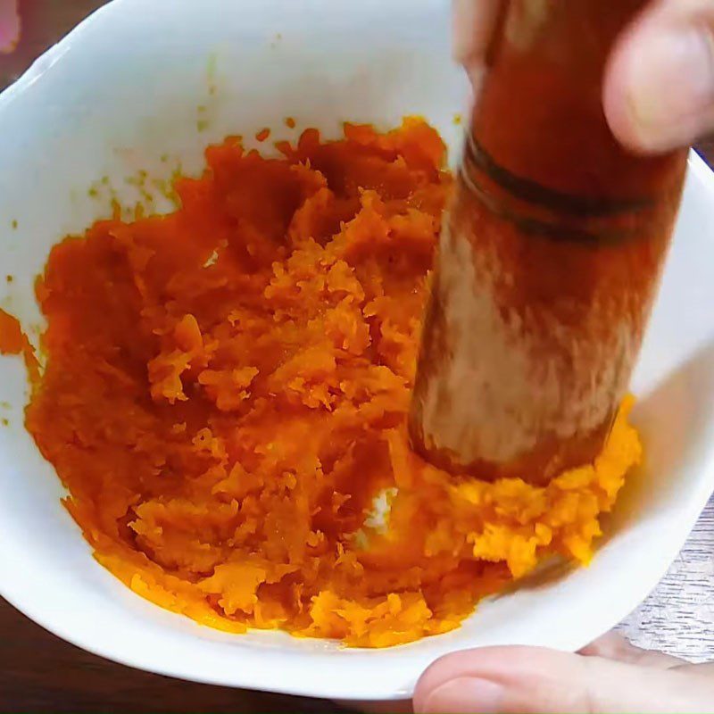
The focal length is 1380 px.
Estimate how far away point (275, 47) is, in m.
0.251
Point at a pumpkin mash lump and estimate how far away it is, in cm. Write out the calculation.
Position in the image: (282, 404)
Edge pixels: (117, 217), (460, 618)
Size in the image = √((460 - 117)² + (618 - 217)²) = 528 px
True size ≈ 9.5 cm
Distance = focal length · true size / size in the image = 1380 · 9.5 / 528 = 24.8 cm
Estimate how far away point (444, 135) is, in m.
0.262
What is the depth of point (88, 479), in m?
0.230
